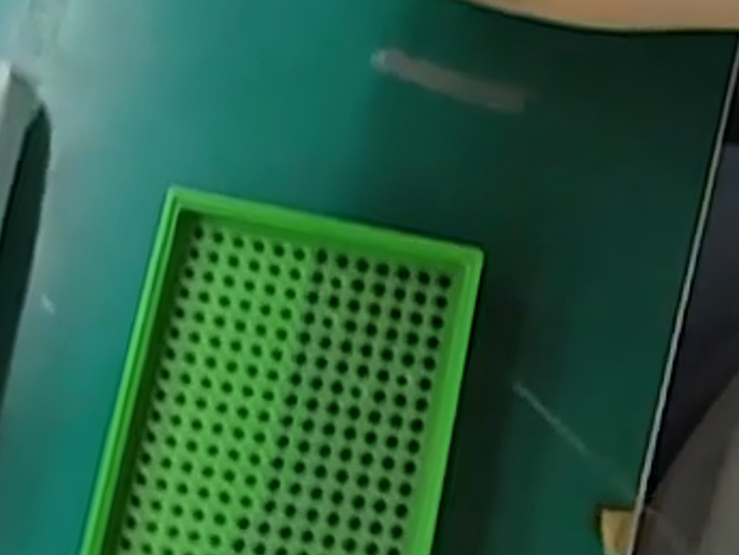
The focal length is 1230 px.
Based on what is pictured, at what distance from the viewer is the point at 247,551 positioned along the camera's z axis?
1.098ft

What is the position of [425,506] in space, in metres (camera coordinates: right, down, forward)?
(0.015, 0.064, 0.338)

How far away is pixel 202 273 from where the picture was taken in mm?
351

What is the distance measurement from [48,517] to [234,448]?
67mm

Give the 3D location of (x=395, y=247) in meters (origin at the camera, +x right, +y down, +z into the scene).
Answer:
(0.007, -0.008, 0.345)

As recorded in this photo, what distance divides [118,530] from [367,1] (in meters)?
0.170

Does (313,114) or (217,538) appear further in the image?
(313,114)

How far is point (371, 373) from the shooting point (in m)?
0.346

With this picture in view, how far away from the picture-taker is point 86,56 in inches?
14.84

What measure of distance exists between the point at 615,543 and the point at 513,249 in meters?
0.099

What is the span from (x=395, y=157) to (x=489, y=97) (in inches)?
1.42

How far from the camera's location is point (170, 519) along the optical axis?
0.336 metres

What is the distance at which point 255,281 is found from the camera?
1.150ft

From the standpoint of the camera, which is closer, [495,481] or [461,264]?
[461,264]

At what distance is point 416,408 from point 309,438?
1.23 inches

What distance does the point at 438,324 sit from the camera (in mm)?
349

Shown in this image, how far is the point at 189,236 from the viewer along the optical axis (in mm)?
350

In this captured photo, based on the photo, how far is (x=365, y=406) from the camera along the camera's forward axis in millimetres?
344

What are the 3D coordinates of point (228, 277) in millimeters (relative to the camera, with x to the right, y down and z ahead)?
(-40, 0, 350)

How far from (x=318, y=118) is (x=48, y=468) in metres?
0.137

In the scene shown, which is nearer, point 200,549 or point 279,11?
point 200,549
